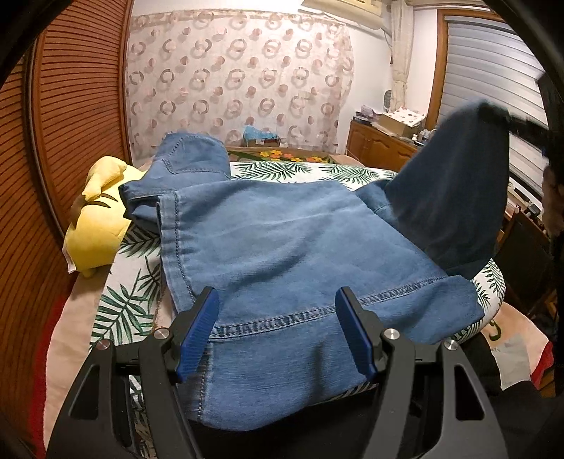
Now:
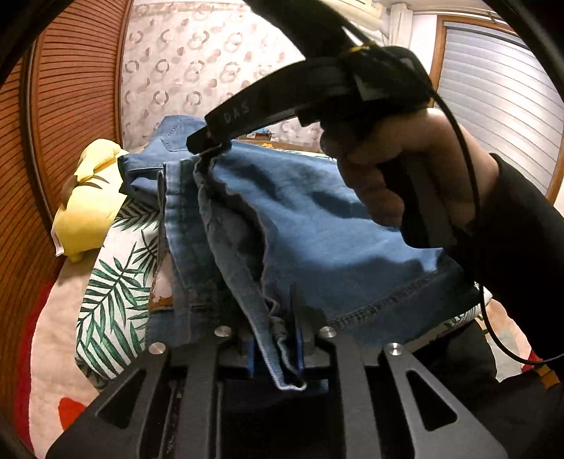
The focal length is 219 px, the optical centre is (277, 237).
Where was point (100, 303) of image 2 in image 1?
[109, 328]
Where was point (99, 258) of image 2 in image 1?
[107, 285]
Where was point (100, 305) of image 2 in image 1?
[110, 331]
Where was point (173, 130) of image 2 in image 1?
[175, 149]
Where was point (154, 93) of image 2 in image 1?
[160, 103]
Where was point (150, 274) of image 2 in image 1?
[154, 302]
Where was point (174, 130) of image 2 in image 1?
[175, 150]
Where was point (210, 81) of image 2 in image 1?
[216, 89]
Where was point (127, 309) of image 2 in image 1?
[133, 335]
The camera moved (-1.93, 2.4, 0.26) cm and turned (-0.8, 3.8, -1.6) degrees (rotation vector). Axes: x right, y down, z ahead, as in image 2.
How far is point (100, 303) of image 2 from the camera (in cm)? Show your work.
Match in image 1: (109, 328)
Lens distortion: too large to triangulate
Depth: about 13.8 cm
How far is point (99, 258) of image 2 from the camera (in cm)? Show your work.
Match in image 1: (107, 285)
Lens distortion: too large to triangulate
Depth: about 17.1 cm
